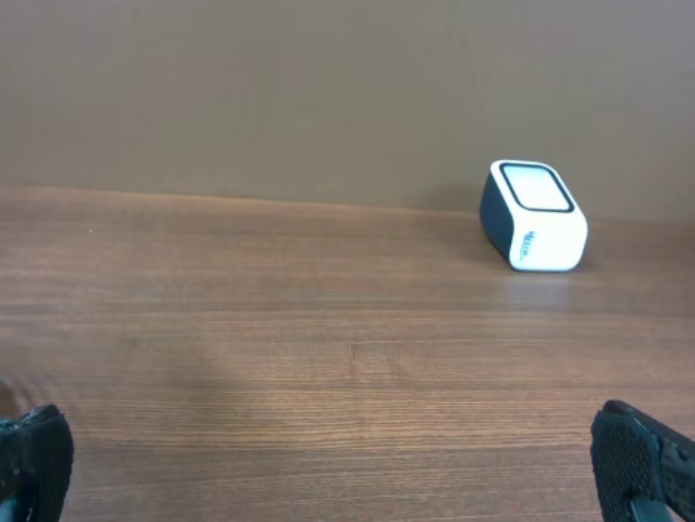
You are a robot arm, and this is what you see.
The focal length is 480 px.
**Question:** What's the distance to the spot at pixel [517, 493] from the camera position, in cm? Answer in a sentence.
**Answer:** The z-distance from the camera to the spot at pixel [517, 493] is 28.7 cm.

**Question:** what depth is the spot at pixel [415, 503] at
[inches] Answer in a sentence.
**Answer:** The depth of the spot at pixel [415, 503] is 10.8 in.

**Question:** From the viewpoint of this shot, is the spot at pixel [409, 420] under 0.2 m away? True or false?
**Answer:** False

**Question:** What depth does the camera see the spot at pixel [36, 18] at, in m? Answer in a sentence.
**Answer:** Looking through the camera, the spot at pixel [36, 18] is about 0.490 m away.

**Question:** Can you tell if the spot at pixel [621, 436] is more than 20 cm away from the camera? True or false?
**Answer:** False

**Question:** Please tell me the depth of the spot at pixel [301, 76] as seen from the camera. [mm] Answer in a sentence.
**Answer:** The spot at pixel [301, 76] is at a depth of 549 mm.

